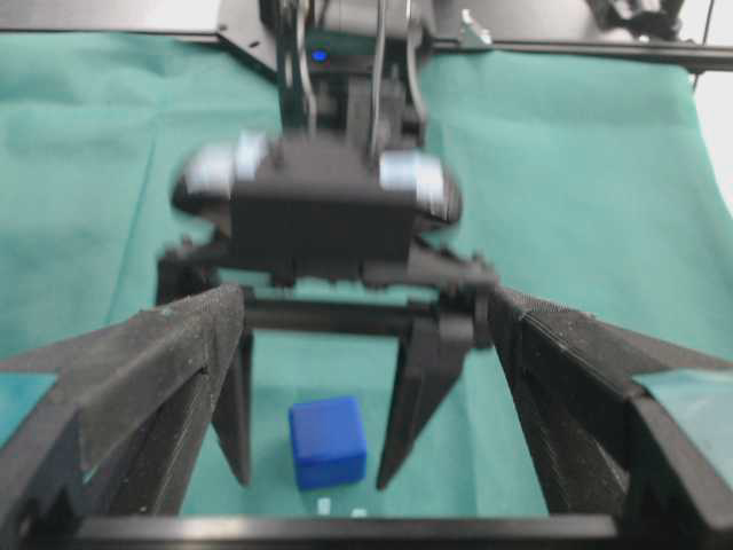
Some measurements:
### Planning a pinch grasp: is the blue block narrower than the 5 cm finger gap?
yes

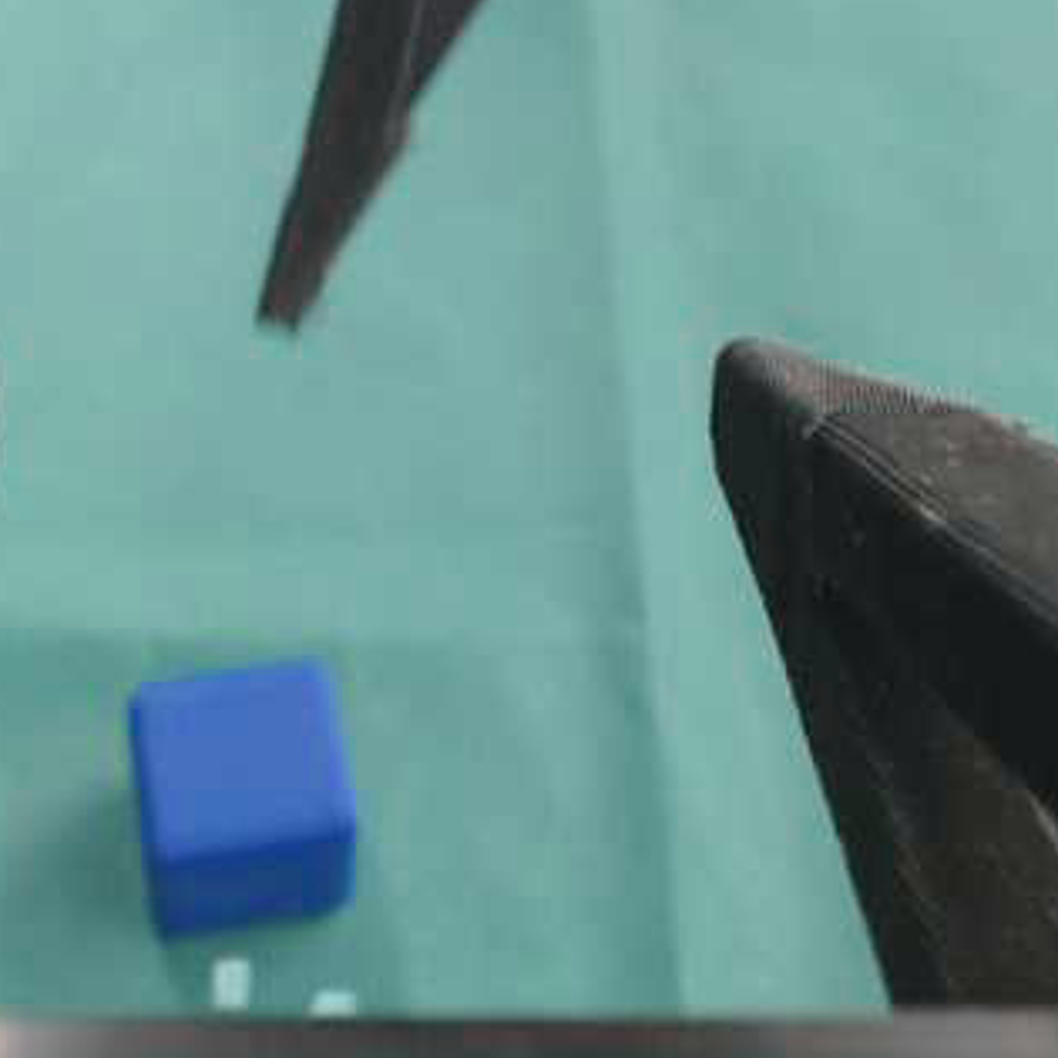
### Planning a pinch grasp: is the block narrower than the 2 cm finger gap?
no

